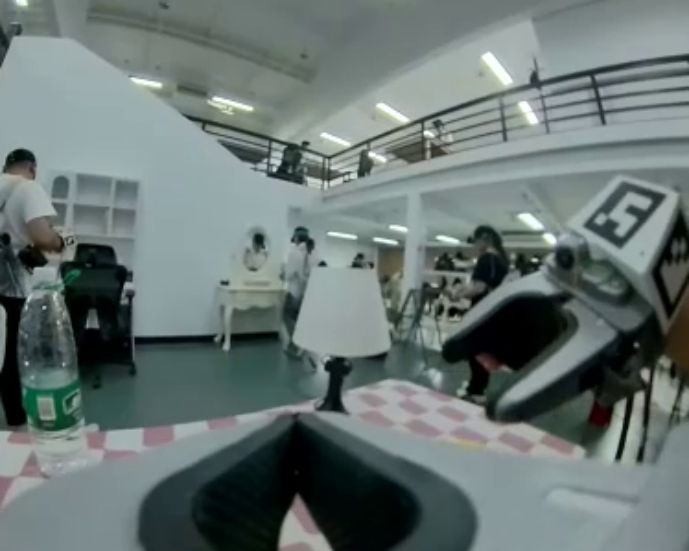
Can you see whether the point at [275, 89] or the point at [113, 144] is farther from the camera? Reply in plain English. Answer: Probably the point at [275, 89].
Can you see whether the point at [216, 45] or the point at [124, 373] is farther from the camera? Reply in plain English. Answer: Probably the point at [216, 45].
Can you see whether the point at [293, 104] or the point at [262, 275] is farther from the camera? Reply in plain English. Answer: Probably the point at [293, 104].
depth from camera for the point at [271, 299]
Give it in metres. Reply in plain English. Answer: About 3.12 meters from the camera.
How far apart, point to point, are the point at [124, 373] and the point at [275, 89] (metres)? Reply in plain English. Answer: It's about 6.79 meters.
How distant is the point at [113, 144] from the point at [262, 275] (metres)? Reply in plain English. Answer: ~2.26 meters
